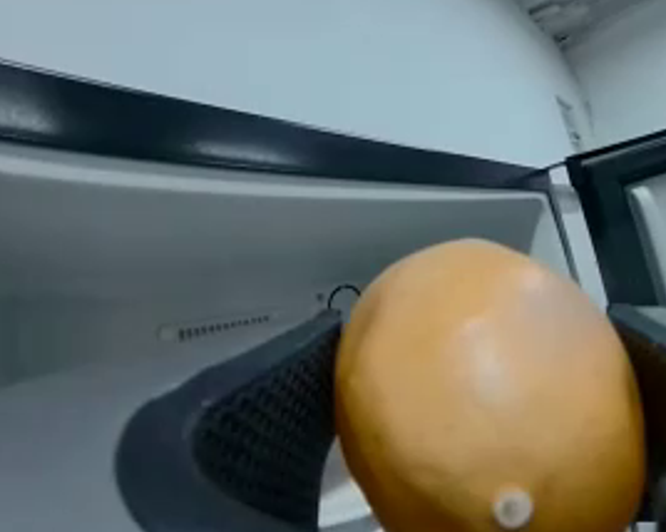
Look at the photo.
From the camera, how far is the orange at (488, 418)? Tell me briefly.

The camera is separated from the orange at (488, 418) by 3.2in.

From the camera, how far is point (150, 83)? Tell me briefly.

The camera is separated from point (150, 83) by 32.4in.

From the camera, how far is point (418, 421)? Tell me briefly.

The camera is separated from point (418, 421) by 3.4in.

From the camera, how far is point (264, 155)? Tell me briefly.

The camera is separated from point (264, 155) by 5.3in.

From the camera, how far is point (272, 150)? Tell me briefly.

The camera is separated from point (272, 150) by 5.4in.

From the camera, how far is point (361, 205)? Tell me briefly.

The camera is separated from point (361, 205) by 6.7in.

